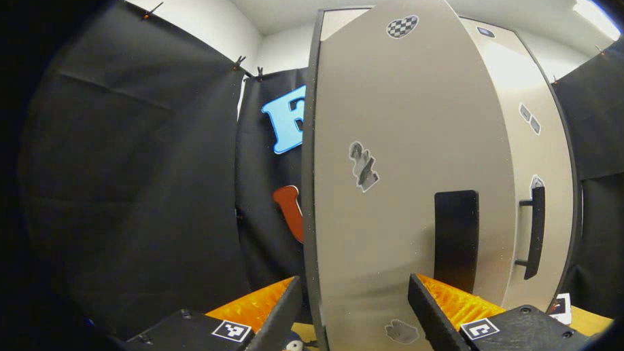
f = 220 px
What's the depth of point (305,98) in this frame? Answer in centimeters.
about 33.6 centimeters
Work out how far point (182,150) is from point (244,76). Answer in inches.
about 21.6 inches
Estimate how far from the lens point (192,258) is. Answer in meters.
about 0.639 meters
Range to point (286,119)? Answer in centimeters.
about 92.7 centimeters
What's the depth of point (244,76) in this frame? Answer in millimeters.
about 952 millimeters
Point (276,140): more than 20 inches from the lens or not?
yes
